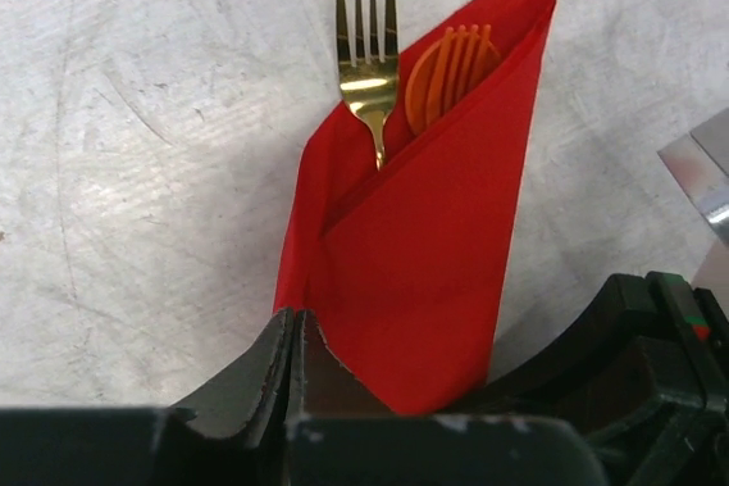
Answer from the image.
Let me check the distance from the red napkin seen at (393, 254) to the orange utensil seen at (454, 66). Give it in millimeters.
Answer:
77 millimeters
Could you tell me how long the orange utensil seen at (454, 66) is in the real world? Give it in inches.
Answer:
1.8 inches
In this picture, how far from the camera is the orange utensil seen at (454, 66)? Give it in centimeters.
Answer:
19.3 centimeters
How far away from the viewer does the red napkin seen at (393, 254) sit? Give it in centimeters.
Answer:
20.8 centimeters
